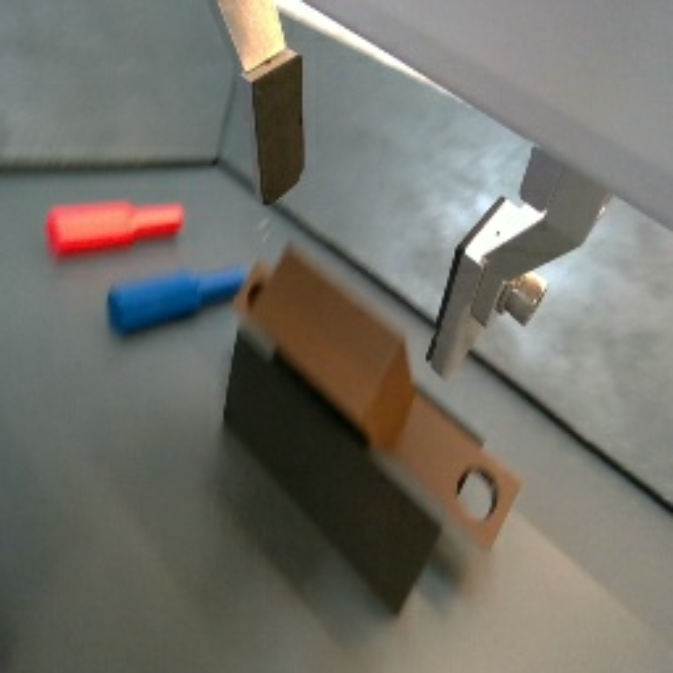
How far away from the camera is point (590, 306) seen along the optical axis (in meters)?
0.369

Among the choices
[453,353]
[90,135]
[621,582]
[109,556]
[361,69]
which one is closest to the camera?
[453,353]

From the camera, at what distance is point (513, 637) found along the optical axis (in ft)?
0.652

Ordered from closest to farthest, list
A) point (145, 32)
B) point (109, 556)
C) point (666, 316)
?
point (109, 556)
point (666, 316)
point (145, 32)

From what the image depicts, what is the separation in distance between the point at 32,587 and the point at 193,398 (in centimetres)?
10.3

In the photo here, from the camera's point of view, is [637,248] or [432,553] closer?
[432,553]

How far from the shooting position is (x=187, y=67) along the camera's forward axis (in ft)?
1.603

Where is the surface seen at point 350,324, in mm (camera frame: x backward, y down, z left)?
(-161, -4, -9)

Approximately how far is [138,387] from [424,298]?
0.888ft

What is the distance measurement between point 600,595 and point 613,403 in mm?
152

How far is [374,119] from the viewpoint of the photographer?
476 mm

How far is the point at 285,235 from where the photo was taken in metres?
0.442

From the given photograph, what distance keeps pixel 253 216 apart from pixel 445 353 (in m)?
0.361

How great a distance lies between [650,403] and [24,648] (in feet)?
1.378

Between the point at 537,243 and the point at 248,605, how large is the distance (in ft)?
0.488

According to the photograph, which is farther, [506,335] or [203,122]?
[203,122]

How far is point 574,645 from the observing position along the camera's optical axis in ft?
0.677

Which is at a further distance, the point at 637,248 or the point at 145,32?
the point at 145,32

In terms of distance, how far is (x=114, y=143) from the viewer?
410 millimetres

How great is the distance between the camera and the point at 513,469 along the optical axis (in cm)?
29.0

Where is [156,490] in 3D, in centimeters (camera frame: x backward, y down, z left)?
(-19.1, 5.3, 8.0)

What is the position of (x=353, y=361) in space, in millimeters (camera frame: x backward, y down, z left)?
(-157, 6, -9)

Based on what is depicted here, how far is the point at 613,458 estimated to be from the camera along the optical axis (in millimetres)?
332
